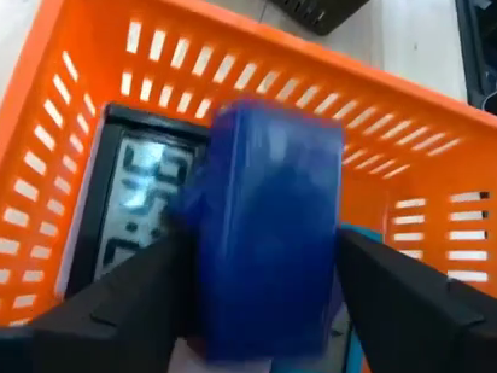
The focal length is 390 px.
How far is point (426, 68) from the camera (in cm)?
26.3
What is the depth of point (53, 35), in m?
0.094
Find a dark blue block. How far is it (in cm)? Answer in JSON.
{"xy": [269, 238], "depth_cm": 9.1}
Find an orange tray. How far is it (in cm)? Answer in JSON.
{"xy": [141, 44], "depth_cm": 12.4}
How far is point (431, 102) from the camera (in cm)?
12.9
